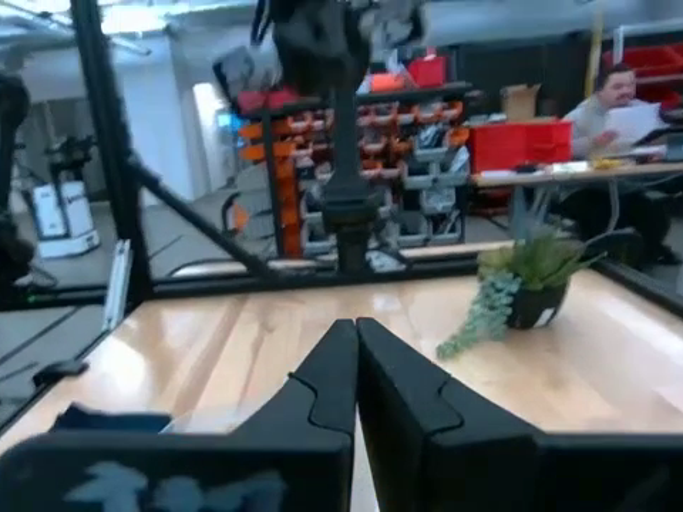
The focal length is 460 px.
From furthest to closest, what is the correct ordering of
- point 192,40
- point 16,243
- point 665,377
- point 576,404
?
point 192,40
point 16,243
point 665,377
point 576,404

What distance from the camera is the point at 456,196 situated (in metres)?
2.12

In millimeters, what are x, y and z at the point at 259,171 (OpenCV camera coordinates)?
(-443, -455, 2450)

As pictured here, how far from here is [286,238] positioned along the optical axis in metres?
2.44

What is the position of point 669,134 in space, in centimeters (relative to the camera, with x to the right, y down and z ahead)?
(140.9, -52.5, 208.0)

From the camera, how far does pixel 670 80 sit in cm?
369.8

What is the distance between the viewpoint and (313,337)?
548mm

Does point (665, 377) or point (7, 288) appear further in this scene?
point (7, 288)

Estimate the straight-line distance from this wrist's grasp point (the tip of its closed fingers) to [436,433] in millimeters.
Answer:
52

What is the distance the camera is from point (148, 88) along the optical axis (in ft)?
13.69

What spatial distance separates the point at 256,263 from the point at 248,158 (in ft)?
6.18

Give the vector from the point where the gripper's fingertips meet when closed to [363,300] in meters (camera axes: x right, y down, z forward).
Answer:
(0.027, 0.045, 0.547)

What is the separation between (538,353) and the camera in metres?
0.49

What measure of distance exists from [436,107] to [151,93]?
3162 millimetres

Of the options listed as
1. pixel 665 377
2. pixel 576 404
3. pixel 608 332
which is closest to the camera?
pixel 576 404

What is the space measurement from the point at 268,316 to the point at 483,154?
1.87m

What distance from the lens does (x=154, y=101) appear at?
4.20 metres

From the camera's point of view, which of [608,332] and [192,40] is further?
[192,40]

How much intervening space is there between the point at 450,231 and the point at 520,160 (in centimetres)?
50.9

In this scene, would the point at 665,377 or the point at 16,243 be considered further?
the point at 16,243

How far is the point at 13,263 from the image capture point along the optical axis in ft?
2.15

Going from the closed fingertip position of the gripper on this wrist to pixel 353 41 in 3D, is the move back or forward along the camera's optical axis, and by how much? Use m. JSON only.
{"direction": "forward", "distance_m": 0.278}

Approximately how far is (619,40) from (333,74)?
4.48m

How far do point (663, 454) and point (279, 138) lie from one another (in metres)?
2.40

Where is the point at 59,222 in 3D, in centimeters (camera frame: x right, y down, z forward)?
(-221.1, -26.2, 342.8)

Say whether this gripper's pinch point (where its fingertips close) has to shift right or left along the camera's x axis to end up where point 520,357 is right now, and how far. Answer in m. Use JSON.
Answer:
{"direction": "right", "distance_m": 0.177}

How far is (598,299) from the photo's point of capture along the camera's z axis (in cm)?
60.8
